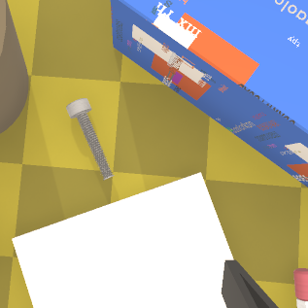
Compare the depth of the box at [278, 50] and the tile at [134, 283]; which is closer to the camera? the box
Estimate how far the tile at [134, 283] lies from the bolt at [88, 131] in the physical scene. 7.5 cm
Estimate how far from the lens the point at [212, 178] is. 20.8 cm
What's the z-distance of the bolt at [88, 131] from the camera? 19.6 cm
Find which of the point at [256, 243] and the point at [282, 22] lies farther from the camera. the point at [256, 243]
